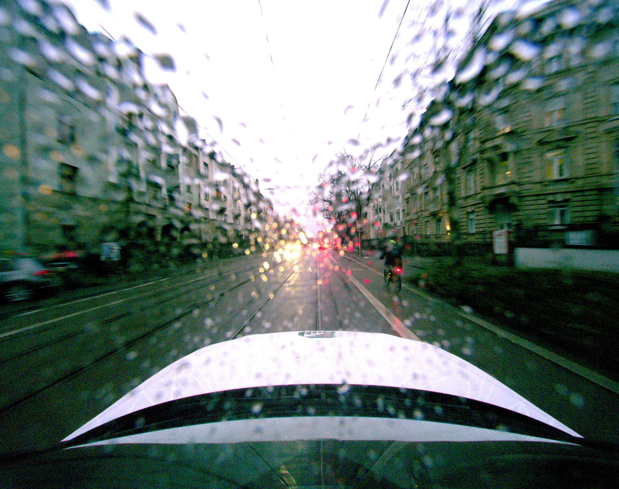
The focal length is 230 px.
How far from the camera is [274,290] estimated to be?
780cm

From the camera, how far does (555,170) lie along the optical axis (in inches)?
686

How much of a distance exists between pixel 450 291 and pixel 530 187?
17.6 m

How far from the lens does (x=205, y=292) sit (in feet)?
25.5

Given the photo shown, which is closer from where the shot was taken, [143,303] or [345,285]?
[143,303]

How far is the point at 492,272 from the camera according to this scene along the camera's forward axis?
631 cm

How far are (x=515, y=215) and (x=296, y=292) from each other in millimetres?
20195

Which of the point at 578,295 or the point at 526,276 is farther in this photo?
the point at 526,276

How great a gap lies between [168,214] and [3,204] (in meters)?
10.6

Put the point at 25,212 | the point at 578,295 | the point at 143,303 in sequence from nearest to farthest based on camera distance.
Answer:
the point at 578,295, the point at 143,303, the point at 25,212

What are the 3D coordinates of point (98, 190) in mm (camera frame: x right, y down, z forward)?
(-17001, -4133, 18327)

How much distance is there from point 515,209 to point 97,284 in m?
27.2

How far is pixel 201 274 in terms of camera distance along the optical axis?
13.3 meters

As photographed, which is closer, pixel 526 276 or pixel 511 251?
pixel 526 276

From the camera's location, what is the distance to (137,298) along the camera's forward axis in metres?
7.43

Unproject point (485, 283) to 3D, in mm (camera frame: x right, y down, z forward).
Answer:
(4507, 1034, 6077)

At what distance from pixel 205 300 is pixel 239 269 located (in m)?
8.47

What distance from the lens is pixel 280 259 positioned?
74.0ft

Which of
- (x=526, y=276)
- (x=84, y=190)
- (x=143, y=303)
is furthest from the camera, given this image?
(x=84, y=190)

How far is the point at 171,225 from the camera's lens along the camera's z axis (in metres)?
24.1

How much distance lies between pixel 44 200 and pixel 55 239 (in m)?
2.50

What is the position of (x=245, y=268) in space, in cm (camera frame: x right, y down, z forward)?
(-440, 164, 1492)

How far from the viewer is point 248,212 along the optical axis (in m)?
57.9
